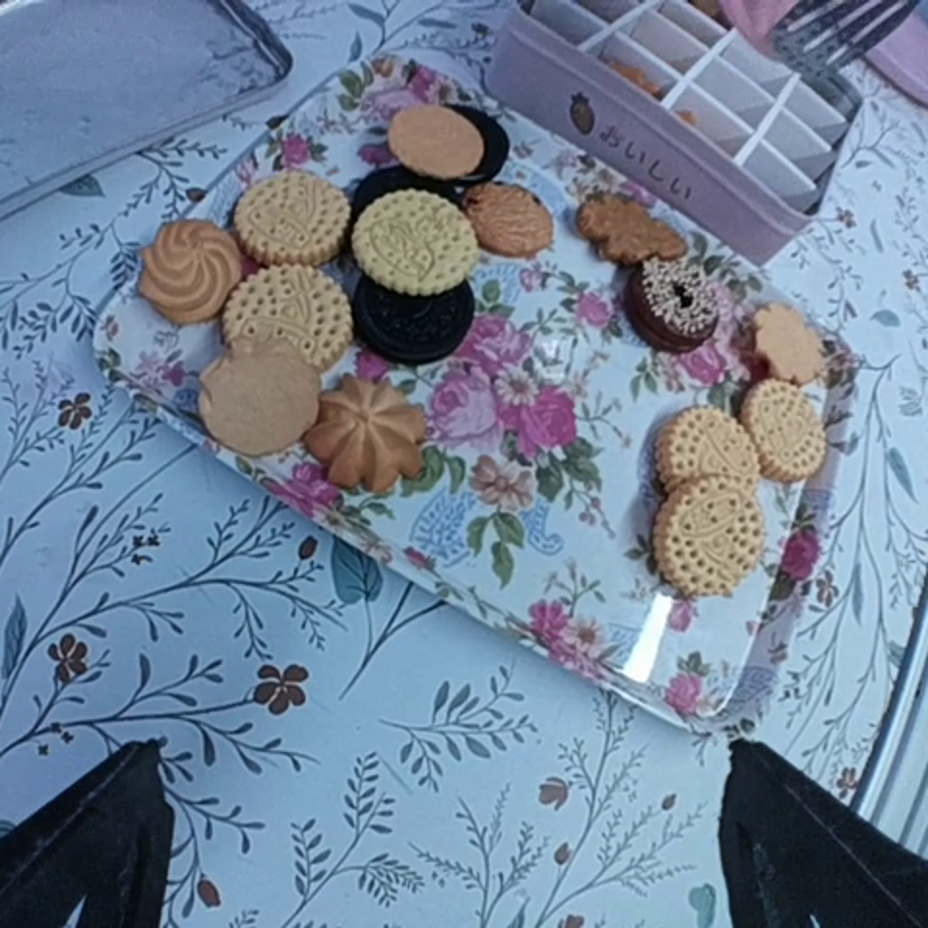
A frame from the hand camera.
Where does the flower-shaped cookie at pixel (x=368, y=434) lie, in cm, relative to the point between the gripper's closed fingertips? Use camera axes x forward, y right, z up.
(13.1, -2.6, 5.9)

